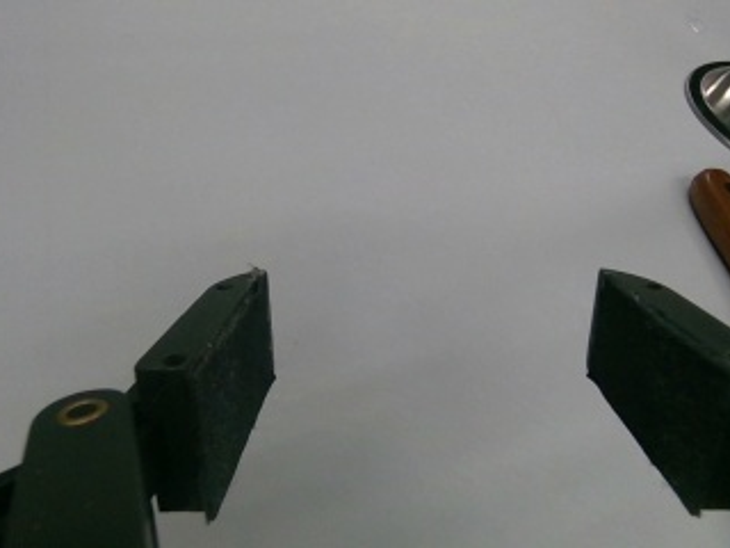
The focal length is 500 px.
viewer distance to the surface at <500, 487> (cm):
13.9
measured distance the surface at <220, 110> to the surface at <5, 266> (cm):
10.9
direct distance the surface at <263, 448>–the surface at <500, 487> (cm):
6.8
